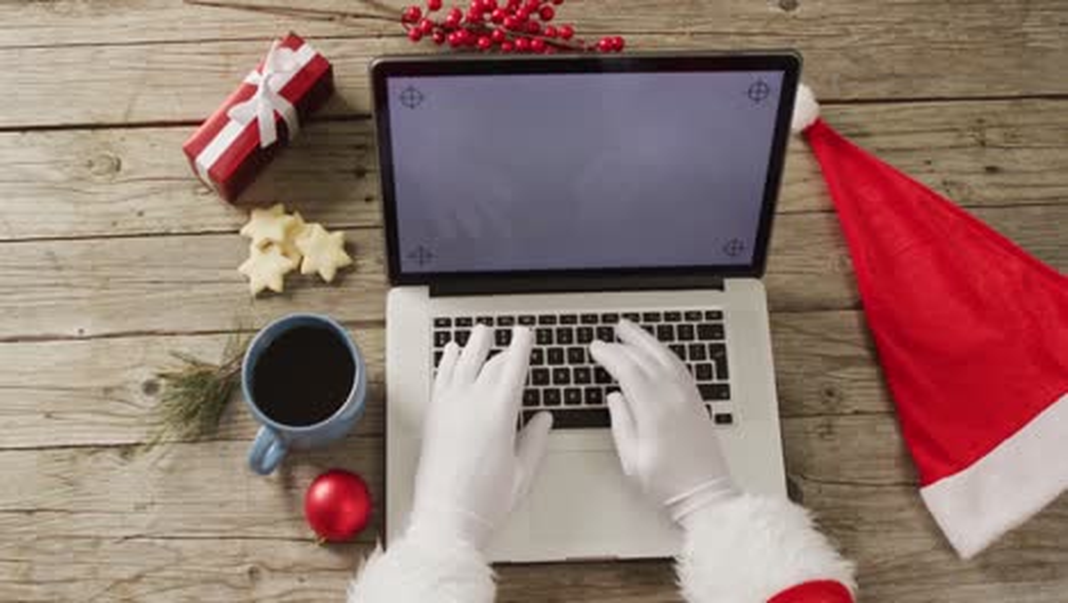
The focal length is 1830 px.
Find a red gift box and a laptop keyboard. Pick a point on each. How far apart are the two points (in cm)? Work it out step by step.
Red gift box: at (261, 117), depth ≈ 168.3 cm
Laptop keyboard: at (578, 368), depth ≈ 164.4 cm
Offset across the image ≈ 36.9 cm
Depth offset = 168.3 - 164.4 = 3.9 cm
Distance = sqrt(offset across the image^2 + depth offset^2) = sqrt(36.9^2 + 3.9^2) = 37.1 cm
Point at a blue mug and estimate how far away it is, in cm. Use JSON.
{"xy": [300, 435], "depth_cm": 157.0}
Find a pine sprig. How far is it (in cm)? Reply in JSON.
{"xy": [197, 394], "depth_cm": 165.1}
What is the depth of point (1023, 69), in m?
1.790
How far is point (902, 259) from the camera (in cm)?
171.0
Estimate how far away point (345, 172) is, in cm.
174.0
